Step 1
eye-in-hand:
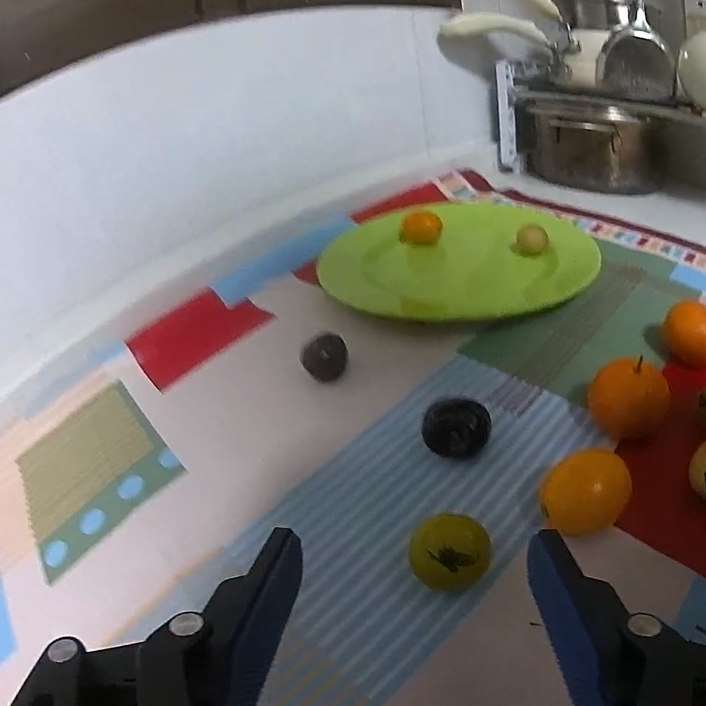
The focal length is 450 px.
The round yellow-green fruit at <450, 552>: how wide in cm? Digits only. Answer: 3
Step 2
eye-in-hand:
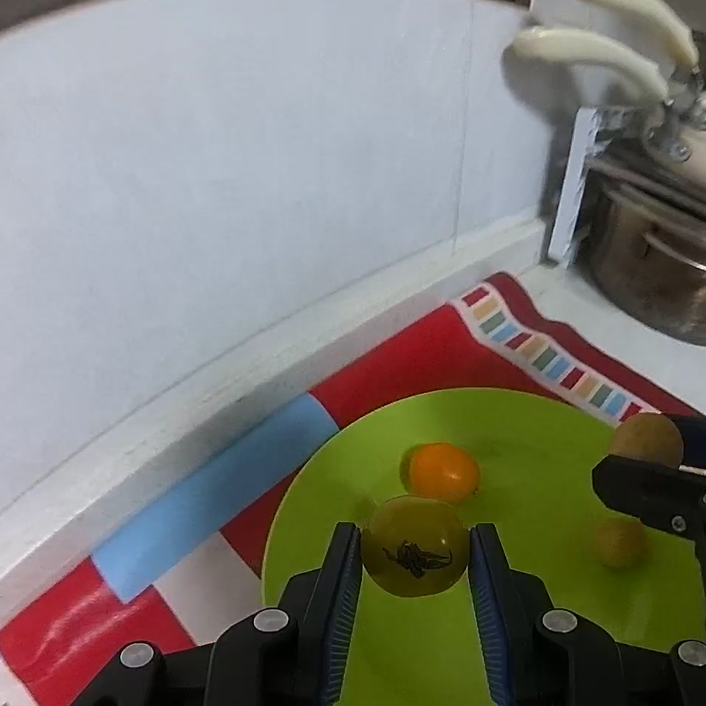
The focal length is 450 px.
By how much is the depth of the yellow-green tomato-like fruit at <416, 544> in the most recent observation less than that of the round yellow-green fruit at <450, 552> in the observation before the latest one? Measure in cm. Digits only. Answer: 4
